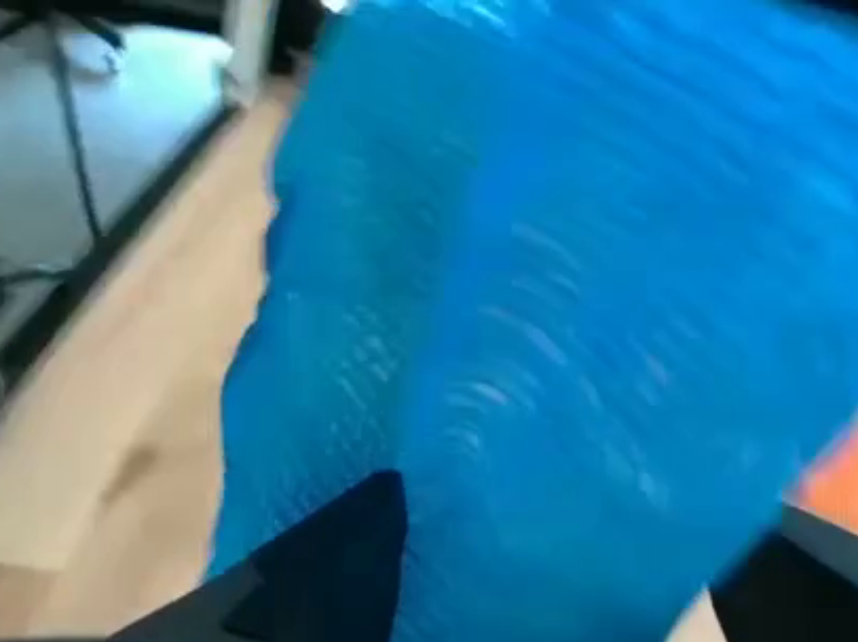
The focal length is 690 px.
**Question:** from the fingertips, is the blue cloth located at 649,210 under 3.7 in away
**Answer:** Yep.

